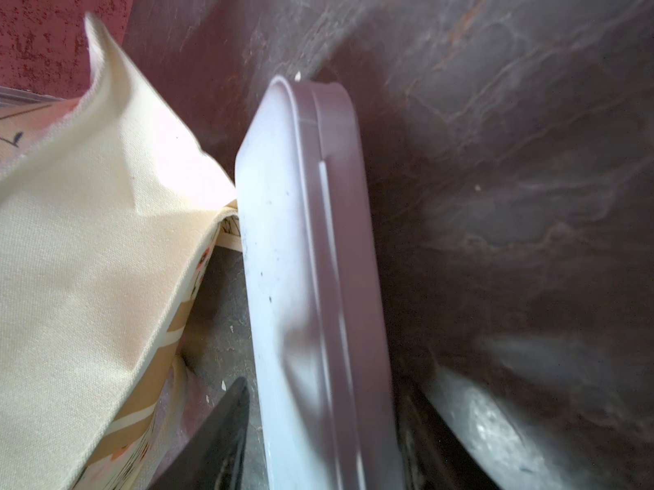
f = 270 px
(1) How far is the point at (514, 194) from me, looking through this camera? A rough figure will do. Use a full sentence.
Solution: In camera coordinates, the point at (514, 194) has a depth of 9 cm.
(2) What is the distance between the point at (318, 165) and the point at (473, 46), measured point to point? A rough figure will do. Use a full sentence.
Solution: A straight line from the point at (318, 165) to the point at (473, 46) would be 6 cm long.
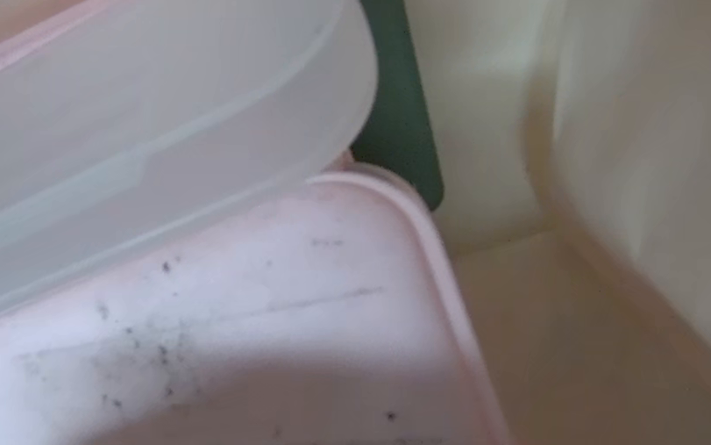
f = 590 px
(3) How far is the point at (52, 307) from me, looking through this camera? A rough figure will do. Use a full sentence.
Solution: In camera coordinates, the point at (52, 307) has a depth of 11 cm.
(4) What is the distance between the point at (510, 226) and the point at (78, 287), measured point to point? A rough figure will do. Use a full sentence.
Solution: A straight line from the point at (510, 226) to the point at (78, 287) would be 16 cm long.
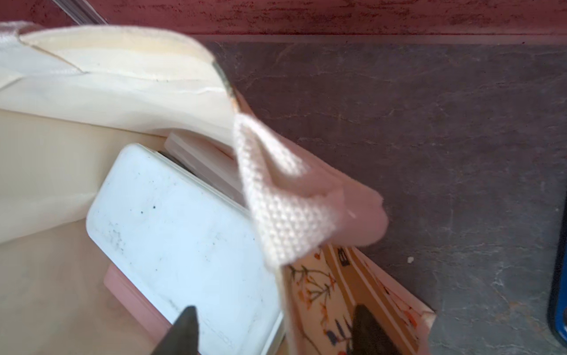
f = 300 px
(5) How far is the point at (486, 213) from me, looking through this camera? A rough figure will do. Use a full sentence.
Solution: In camera coordinates, the point at (486, 213) has a depth of 33 cm.
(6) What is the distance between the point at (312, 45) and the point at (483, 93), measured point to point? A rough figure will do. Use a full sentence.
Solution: A straight line from the point at (312, 45) to the point at (483, 93) would be 25 cm long.
